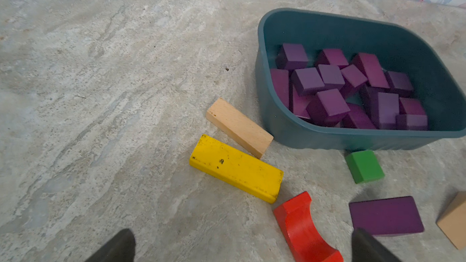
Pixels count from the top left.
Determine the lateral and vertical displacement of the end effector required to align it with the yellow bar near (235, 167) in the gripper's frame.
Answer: Left 0.8 centimeters / down 5.6 centimeters.
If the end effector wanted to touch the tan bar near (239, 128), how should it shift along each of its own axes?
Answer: Left 0.6 centimeters / down 3.6 centimeters / forward 14.1 centimeters.
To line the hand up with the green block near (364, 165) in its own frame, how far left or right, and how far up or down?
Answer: Right 13.2 centimeters / down 7.5 centimeters.
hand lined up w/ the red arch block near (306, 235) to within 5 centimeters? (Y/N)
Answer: N.
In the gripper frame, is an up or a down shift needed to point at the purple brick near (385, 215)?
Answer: Down.
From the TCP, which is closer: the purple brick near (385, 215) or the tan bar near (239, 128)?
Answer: The tan bar.
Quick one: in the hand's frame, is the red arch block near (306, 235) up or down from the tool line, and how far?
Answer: Down 9.6 centimeters.
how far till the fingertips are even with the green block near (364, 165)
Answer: About 13.1 centimeters.
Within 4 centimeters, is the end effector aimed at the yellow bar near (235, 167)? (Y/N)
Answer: N.
